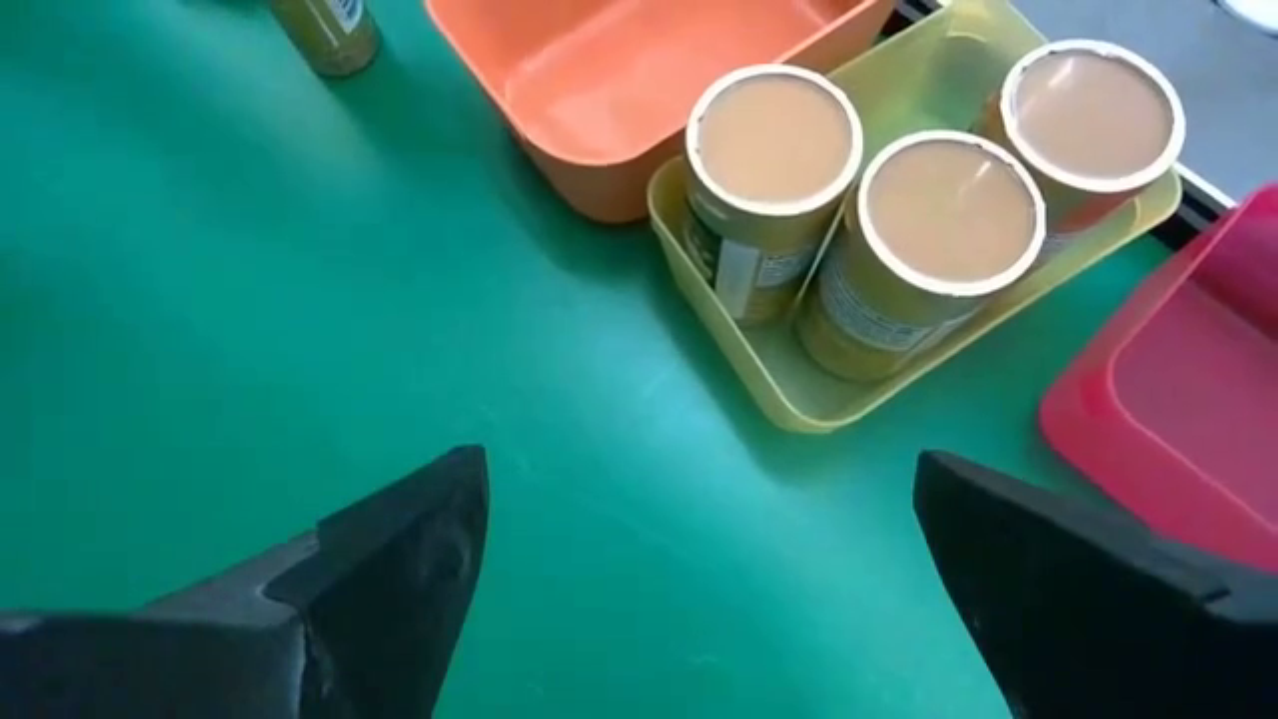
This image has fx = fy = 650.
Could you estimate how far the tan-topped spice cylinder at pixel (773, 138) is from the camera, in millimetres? 215 millimetres
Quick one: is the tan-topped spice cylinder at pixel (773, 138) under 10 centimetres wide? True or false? true
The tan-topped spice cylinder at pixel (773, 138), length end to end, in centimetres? 8 centimetres
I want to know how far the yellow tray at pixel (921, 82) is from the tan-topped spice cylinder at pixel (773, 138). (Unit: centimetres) 15 centimetres
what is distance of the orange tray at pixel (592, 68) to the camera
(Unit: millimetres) 357 millimetres
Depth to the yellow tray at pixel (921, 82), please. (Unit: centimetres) 32 centimetres
